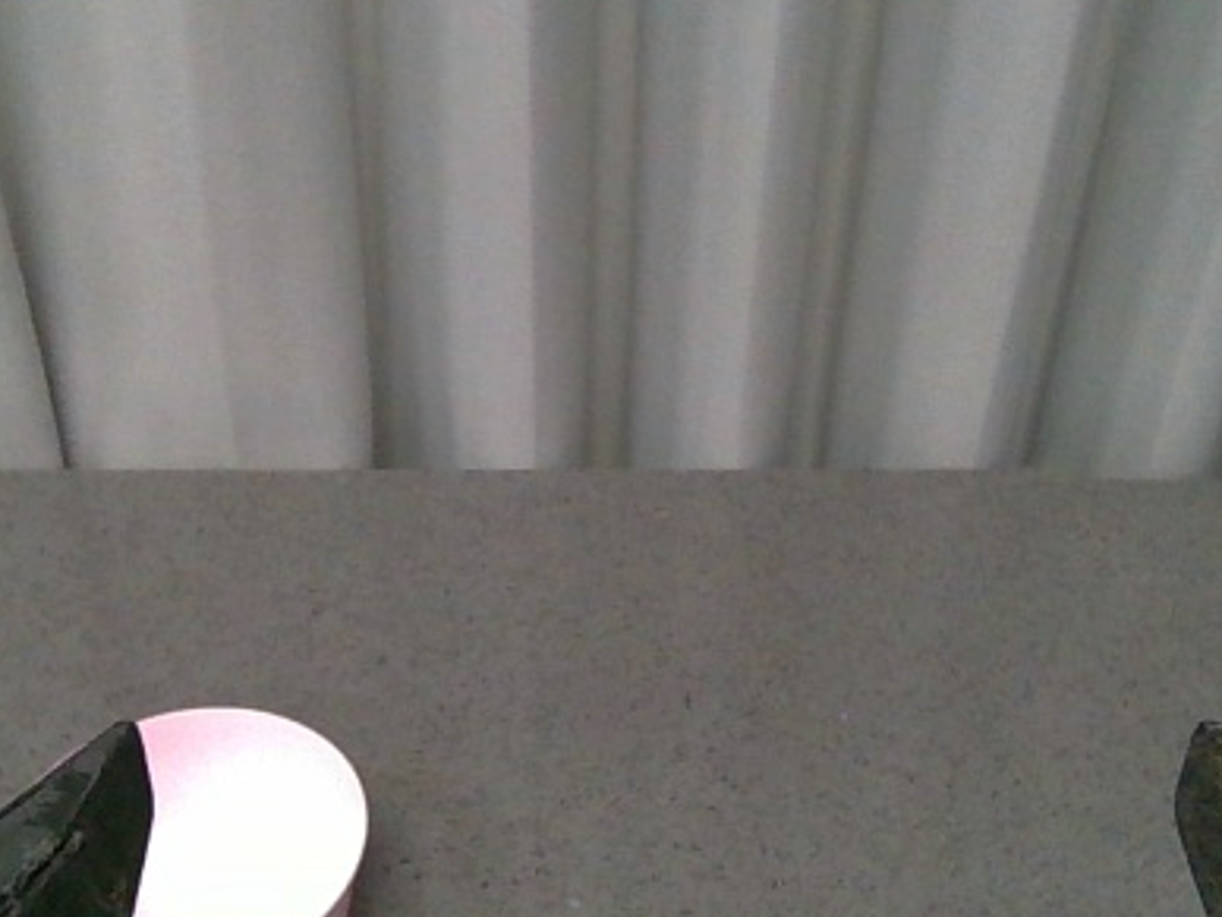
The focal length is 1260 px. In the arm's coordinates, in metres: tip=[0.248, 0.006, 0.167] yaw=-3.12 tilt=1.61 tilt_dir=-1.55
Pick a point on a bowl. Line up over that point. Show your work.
Bowl: pixel (247, 877)
Going straight down, the gripper lands: below the picture
Error right in the picture ≈ -0.121 m
Error up in the picture ≈ 0.256 m
Picture right, in the arm's axes = (cos(yaw), sin(yaw)) = (cos(-3.12), sin(-3.12)) = (-1.000, -0.022)
Picture up, in the arm's axes = (-sin(yaw), cos(yaw)) = (0.022, -1.000)
Move = error right × picture right + error up × picture up = -0.121 × (-1.000, -0.022) + 0.256 × (0.022, -1.000) = (0.127, -0.253) m
Target = tip + move = (0.248, 0.006) + (0.127, -0.253) = (0.375, -0.247) m
Distance to move = √(0.127² + (-0.253)²) = 0.283 m
Lined up before moving (within 0.02 m)? 0.283 ≥ 0.02, so no
